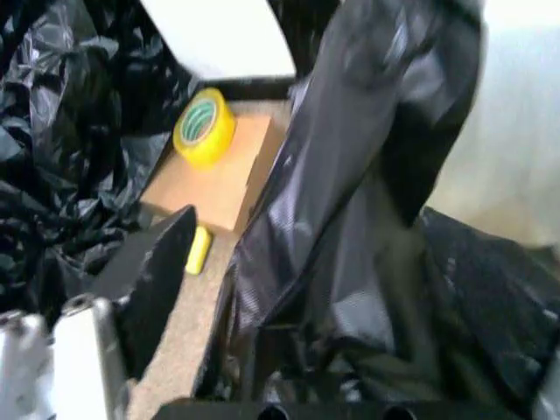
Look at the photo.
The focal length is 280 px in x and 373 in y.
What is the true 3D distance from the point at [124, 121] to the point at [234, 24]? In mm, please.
282 mm.
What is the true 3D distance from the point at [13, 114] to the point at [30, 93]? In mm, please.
58 mm.
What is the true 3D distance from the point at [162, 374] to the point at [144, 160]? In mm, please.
322 mm.
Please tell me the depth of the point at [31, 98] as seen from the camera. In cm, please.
49.2 cm.
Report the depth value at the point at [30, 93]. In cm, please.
49.4 cm.
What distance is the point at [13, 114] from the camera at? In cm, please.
51.6 cm.
